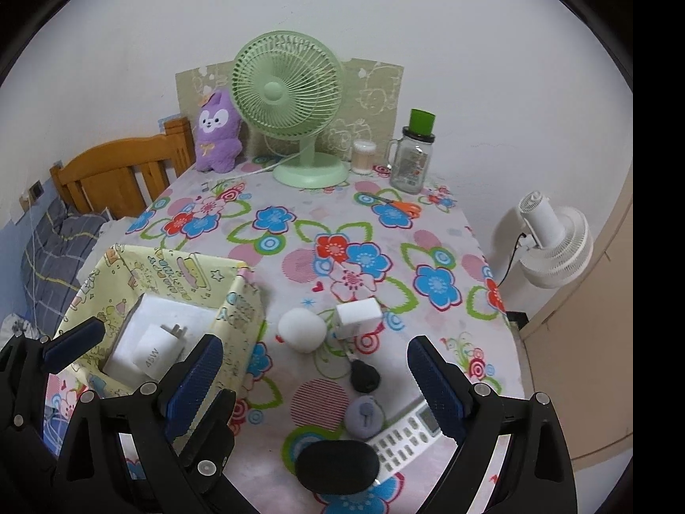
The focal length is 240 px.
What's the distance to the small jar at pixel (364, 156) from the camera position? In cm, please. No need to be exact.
51 centimetres.

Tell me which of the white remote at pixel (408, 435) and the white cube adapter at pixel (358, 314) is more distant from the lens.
My answer is the white cube adapter.

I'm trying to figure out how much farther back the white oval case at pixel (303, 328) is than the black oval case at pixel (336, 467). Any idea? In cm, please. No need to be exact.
Around 10 centimetres, I think.

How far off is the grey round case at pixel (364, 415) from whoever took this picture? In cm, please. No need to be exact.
Its depth is about 20 centimetres.

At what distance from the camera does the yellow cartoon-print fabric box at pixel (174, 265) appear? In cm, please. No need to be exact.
About 23 centimetres from the camera.

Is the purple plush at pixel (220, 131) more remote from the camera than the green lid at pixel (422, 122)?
Yes

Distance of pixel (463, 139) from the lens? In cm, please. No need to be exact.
It's about 49 centimetres away.

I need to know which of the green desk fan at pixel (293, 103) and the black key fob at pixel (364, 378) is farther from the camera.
I think the green desk fan.

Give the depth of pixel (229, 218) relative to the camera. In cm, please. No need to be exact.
Approximately 41 centimetres.

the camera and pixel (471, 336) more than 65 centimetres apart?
No

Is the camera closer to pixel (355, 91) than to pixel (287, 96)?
No

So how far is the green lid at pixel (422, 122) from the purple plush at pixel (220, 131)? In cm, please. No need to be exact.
Looks like 45 centimetres.

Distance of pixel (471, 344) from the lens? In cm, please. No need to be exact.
The camera is 26 centimetres from pixel (471, 344).

